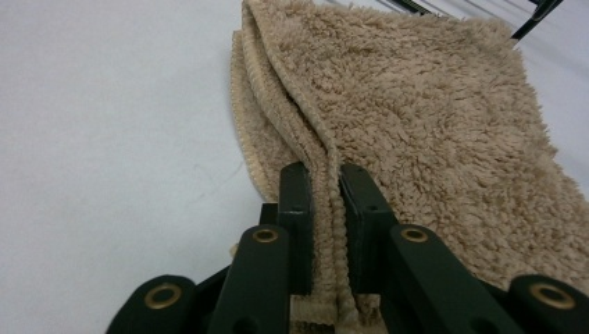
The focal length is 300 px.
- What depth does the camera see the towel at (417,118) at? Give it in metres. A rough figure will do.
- Approx. 0.11 m
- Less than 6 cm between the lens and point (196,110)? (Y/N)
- N
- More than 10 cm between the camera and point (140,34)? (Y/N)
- Y
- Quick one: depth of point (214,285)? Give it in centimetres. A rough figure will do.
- Approx. 6 cm
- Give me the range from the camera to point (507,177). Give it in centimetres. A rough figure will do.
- Approx. 10 cm
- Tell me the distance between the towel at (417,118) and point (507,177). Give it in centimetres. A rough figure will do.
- Approx. 3 cm
